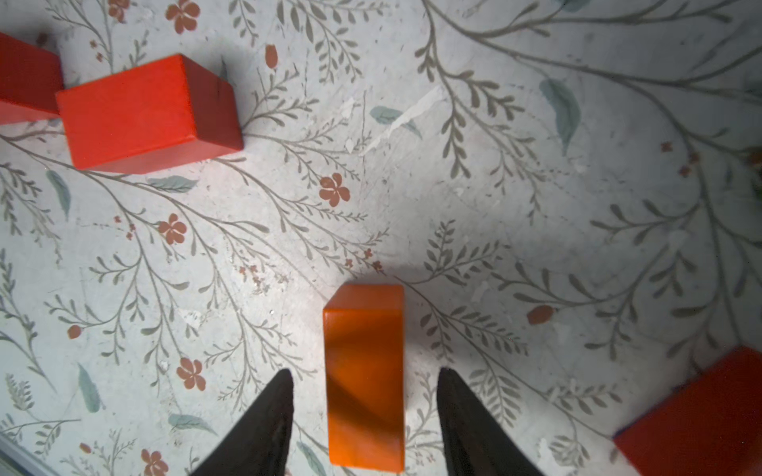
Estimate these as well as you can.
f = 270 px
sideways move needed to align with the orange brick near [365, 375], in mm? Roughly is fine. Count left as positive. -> +2
